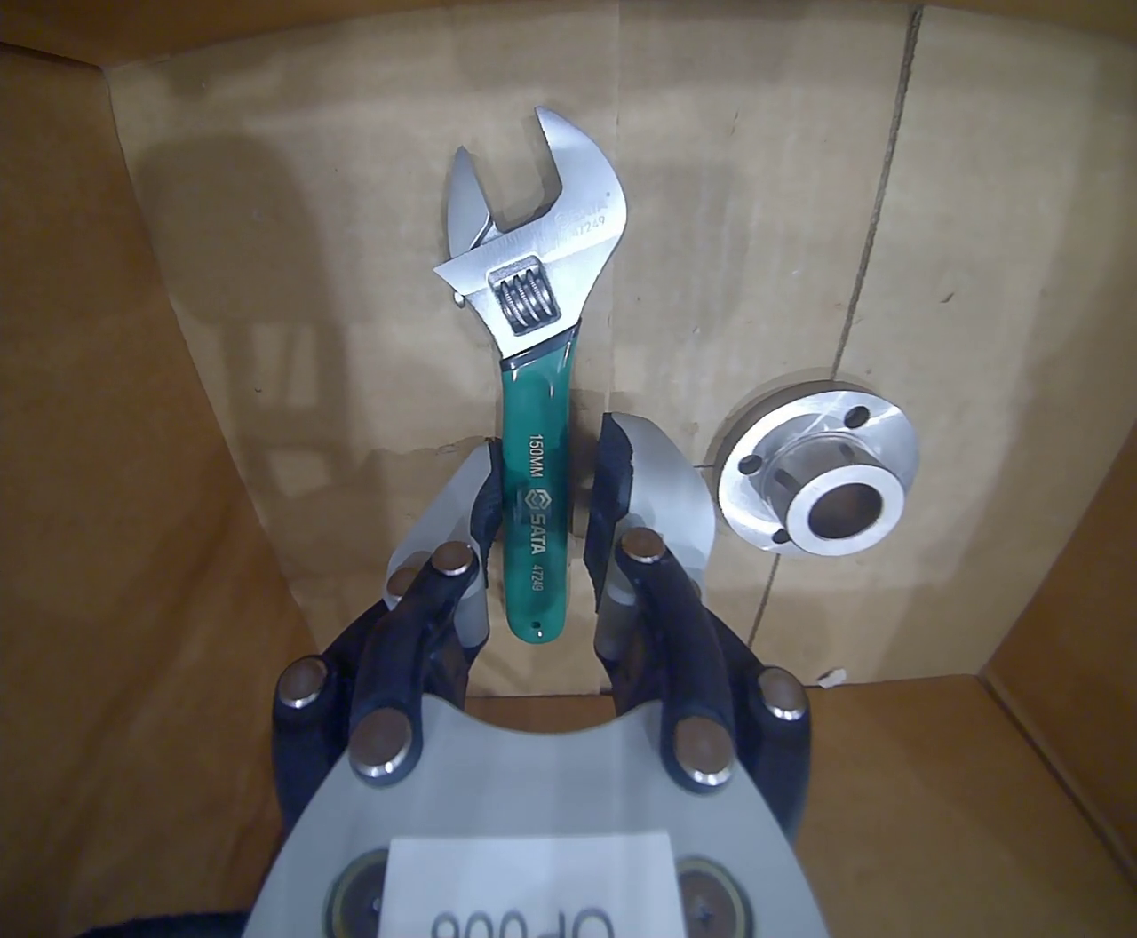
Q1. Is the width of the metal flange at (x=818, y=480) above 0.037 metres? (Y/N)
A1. Y

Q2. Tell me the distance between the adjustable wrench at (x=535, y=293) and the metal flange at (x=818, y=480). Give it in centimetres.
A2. 8.2

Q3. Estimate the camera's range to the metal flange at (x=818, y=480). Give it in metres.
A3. 0.102

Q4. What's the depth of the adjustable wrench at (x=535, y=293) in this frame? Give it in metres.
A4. 0.098

